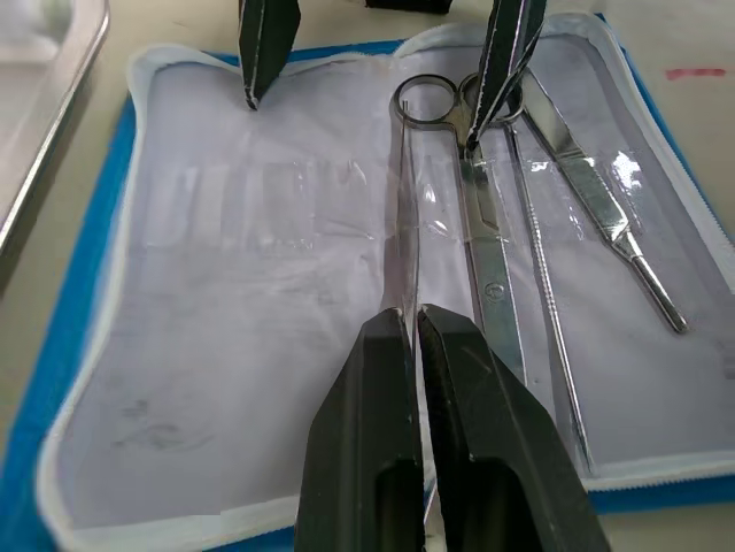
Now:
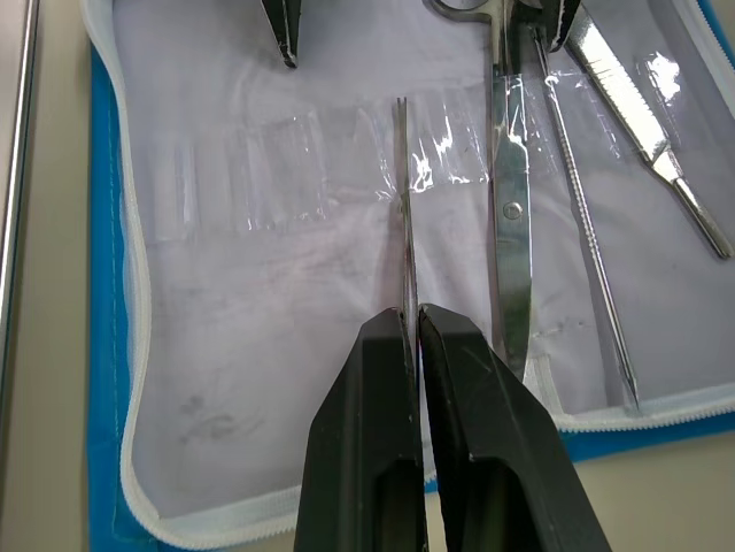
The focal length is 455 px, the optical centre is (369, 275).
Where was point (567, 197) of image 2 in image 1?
[531, 264]
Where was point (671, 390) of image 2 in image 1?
[624, 455]
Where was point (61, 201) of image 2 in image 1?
[61, 207]
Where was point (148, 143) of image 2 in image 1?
[155, 167]
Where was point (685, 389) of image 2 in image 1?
[638, 455]
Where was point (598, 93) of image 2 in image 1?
[566, 180]
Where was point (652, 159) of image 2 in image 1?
[613, 238]
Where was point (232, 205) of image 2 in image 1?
[218, 227]
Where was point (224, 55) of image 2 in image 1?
[240, 108]
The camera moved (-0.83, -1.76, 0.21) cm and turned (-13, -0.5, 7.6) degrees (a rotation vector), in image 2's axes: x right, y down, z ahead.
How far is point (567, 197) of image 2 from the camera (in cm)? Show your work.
In image 1: (531, 264)
Lens distortion: small
Corrected for the turn = (531, 264) rotated by (13, 0.5, -7.6) degrees = (532, 135)
Disparity in y = 135 - 197 = -62 px
Pixels from centre = 135 - 275 = -140 px
Depth = (focal length * move down - pixels from centre * move ahead) / disparity = (455 * (-1.76) - (-140) * 0.21) / (-62) = (-800.8 - (-29.4)) / (-62) = -771.4 / (-62) = 12.4 cm
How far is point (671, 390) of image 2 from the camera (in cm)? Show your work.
In image 1: (624, 455)
Lens distortion: small
Corrected for the turn = (624, 455) rotated by (13, 0.5, -7.6) degrees = (630, 312)
Disparity in y = 312 - 390 = -78 px
Pixels from centre = 312 - 275 = 37 px
Depth = (focal length * move down - pixels from centre * move ahead) / disparity = (455 * (-1.76) - 37 * 0.21) / (-78) = (-800.8 - 7.77) / (-78) = -808.57 / (-78) = 10.4 cm
